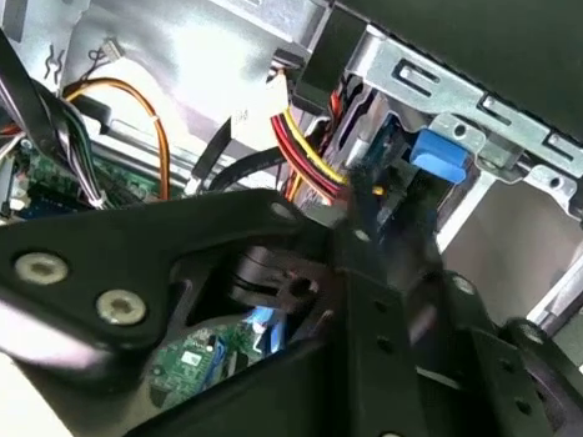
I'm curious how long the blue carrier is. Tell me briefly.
Lengthwise, the blue carrier comes in at around 1.8 centimeters.
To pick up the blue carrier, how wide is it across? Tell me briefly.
A gripper closing on the blue carrier needs an opening of about 1.1 centimeters.
